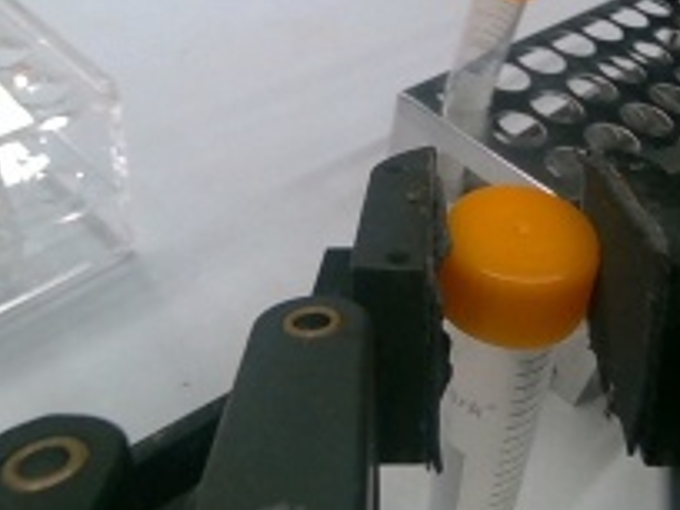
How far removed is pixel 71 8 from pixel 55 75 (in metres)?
0.183

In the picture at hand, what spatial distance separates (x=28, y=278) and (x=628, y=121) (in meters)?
0.211

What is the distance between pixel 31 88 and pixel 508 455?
18.5cm

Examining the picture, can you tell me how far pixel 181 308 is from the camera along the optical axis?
0.861 ft

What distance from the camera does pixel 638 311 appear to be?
0.249 feet

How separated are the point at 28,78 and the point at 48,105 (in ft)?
0.044

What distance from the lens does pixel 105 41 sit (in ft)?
1.220

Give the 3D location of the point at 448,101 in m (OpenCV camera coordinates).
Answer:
(0.037, -0.052, 0.239)

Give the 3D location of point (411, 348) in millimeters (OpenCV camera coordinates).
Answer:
(8, 10, 75)

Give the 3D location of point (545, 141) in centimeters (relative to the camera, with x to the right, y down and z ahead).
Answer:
(6.8, -3.7, 23.0)

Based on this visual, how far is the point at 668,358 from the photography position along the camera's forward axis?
0.072 m

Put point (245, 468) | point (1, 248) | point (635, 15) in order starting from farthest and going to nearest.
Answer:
point (635, 15) → point (1, 248) → point (245, 468)

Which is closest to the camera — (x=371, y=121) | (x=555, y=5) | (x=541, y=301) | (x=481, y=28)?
(x=541, y=301)

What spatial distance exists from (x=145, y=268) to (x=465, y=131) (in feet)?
0.415

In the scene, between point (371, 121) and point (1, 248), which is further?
point (371, 121)

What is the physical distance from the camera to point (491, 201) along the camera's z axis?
9.3cm

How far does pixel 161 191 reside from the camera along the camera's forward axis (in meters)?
0.302

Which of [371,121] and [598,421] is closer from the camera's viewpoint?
[598,421]

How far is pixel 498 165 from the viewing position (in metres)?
0.224

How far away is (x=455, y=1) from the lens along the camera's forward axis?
45.2 cm

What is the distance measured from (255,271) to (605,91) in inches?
5.79

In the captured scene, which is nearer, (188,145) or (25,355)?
(25,355)

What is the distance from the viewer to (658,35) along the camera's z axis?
0.970 feet
